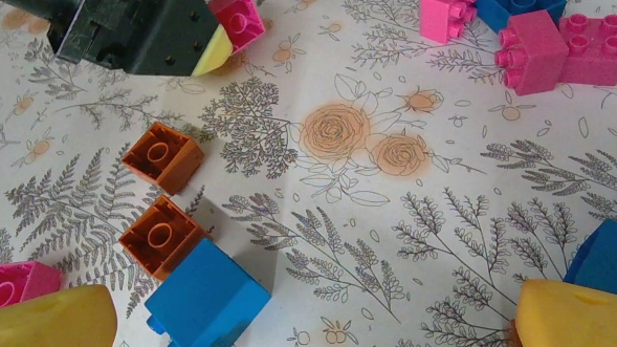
<question>Does dragging the orange lego @ (x=164, y=157) rightward take it away from the middle of the image? Answer in JSON.</question>
<answer>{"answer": "no"}</answer>
<question>In the picture, is moving to the orange lego @ (x=164, y=157) from the centre a move away from or towards the right edge? Answer in JSON.</question>
<answer>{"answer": "away from"}</answer>
<question>After a top-bottom mirror of this image, would the blue brick @ (x=607, y=263) sit in the left or right half? Answer in JSON.</question>
<answer>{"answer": "right"}</answer>
<question>In standard pixel coordinates, does the blue brick @ (x=607, y=263) have a smaller x-coordinate than the blue lego @ (x=208, y=300)? Answer in JSON.</question>
<answer>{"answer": "no"}</answer>
